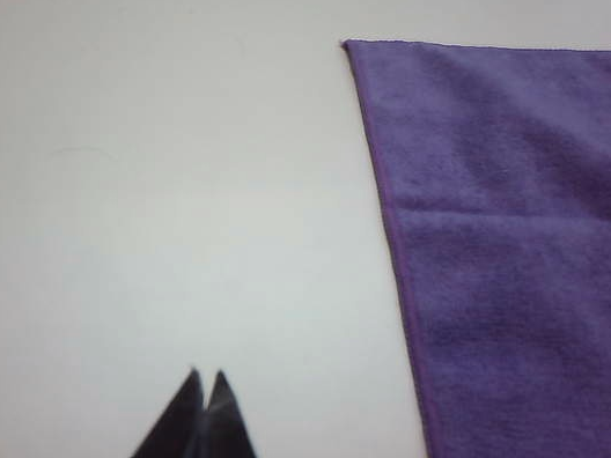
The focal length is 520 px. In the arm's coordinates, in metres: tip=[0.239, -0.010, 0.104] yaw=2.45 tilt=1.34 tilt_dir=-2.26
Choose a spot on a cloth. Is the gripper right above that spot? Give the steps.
Cloth: at (493, 142)
Spot straight below the gripper: below the picture
Offset right in the picture ≈ 0.127 m
Offset up in the picture ≈ 0.170 m
Picture right, in the arm's axes = (cos(yaw), sin(yaw)) = (cos(2.45), sin(2.45)) = (-0.770, 0.638)
Picture up, in the arm's axes = (-sin(yaw), cos(yaw)) = (-0.638, -0.770)
Move = offset right × picture right + offset up × picture up = 0.127 × (-0.770, 0.638) + 0.170 × (-0.638, -0.770) = (-0.206, -0.050) m
Goal = tip + move = (0.239, -0.010) + (-0.206, -0.050) = (0.033, -0.060) m
Length of the move = √((-0.206)² + (-0.050)²) = 0.212 m
Lined up (within 0.02 m)? 0.212 ≥ 0.02, so no
